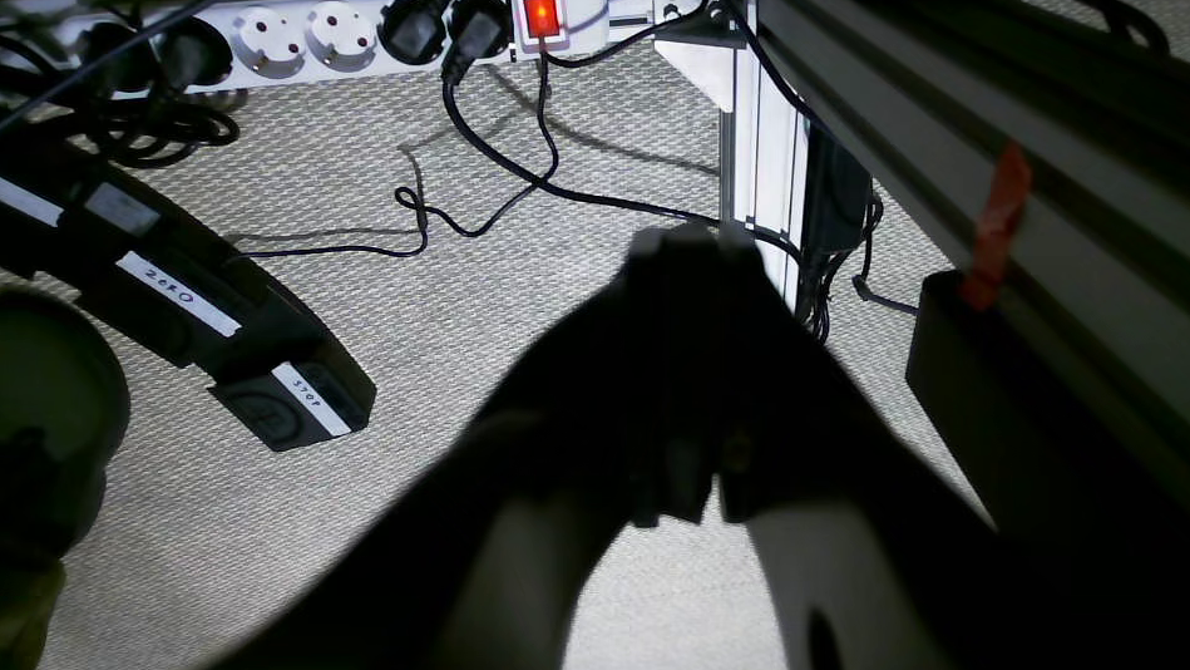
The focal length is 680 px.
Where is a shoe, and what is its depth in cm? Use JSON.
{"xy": [36, 424], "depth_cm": 64.0}
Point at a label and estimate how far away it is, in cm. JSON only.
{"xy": [132, 264], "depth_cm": 58.3}
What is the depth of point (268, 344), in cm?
65.0
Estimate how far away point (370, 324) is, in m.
0.709
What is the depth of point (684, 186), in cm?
66.6
